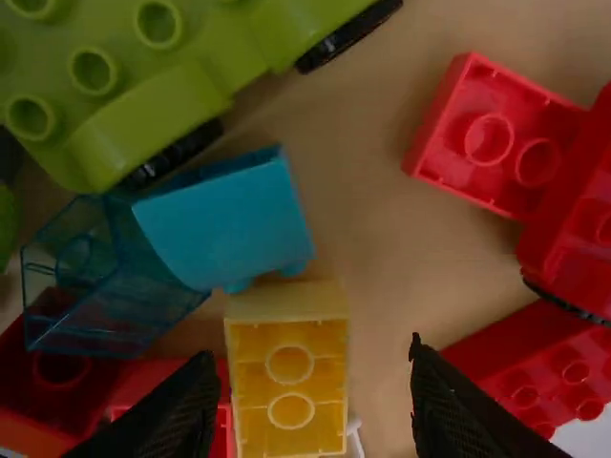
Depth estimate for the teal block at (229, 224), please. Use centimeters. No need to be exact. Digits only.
8
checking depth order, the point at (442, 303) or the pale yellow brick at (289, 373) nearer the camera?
pale yellow brick at (289, 373)
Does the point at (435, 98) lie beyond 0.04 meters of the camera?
Yes.
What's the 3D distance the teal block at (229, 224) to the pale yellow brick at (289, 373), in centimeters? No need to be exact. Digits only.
5
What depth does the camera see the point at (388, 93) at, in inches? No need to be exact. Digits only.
4
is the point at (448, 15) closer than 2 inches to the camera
No.
